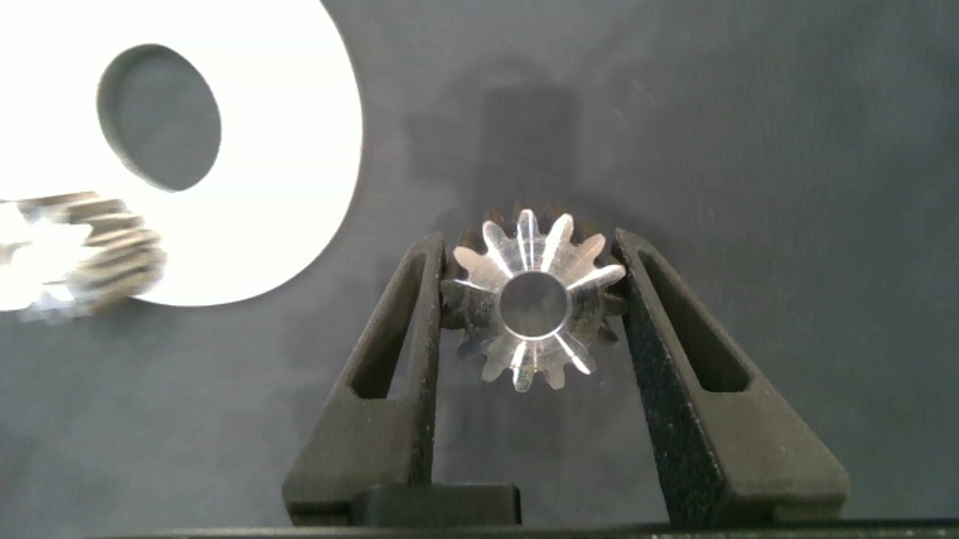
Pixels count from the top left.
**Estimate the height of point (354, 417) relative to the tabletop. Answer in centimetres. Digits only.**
11.5

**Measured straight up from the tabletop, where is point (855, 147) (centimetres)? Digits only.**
0.0

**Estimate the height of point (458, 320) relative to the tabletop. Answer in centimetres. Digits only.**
7.6

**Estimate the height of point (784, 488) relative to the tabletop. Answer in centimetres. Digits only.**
12.3

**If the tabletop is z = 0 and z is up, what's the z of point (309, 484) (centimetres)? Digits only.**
12.5

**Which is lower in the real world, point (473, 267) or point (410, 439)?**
point (473, 267)

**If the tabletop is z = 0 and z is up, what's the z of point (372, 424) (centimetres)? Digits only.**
11.6

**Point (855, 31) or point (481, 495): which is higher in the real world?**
point (481, 495)

